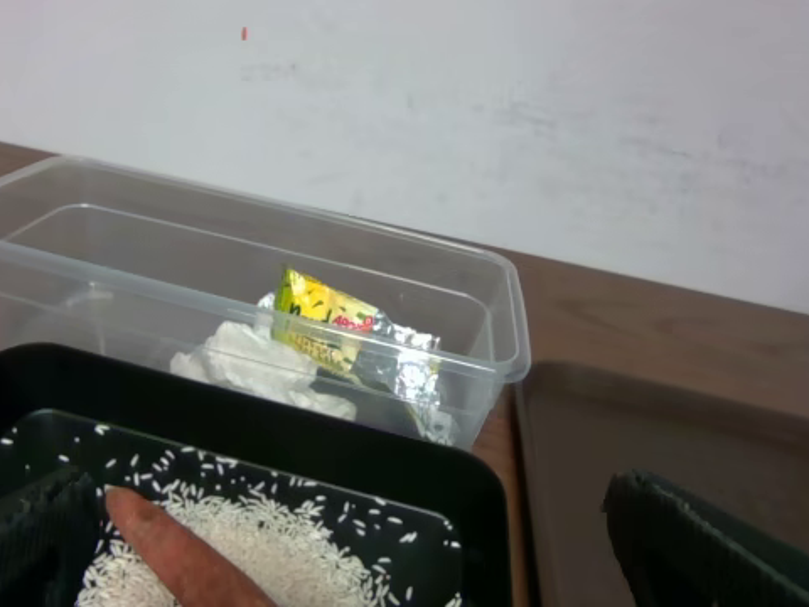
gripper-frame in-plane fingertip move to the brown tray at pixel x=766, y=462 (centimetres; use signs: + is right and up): 28.4, -18.9
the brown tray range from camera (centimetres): 37.2
